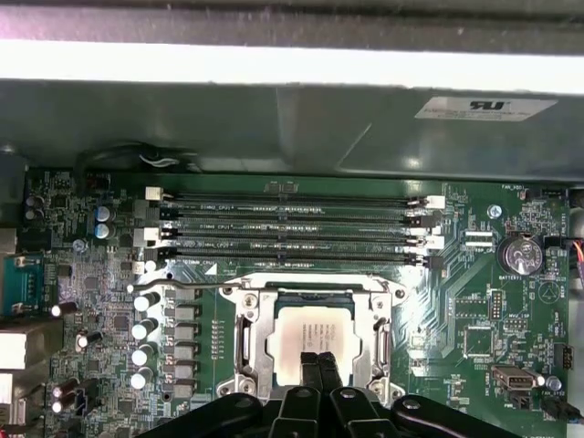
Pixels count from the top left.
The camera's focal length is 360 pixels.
<question>What distance separates the cpu cover @ x=249, y=338 from the point at x=294, y=351? Tell me briefly.</question>
<answer>That's roughly 1.0 inches.</answer>
<question>Depth reading at the thin metal locking lever @ x=187, y=285? Tell me briefly.</question>
<answer>That's 7.4 inches.</answer>
<question>The cpu cover @ x=249, y=338 is how far from the camera? Tell me briefly.</question>
<answer>That's 7.5 inches.</answer>
<question>What's the camera depth reading for the point at x=294, y=351? Tell me briefly.</question>
<answer>That's 7.5 inches.</answer>
<question>As seen in the photo, which lies farther from the camera: the point at x=466, y=207 or the point at x=582, y=168? Tell me briefly.</question>
<answer>The point at x=466, y=207, it's more distant.</answer>
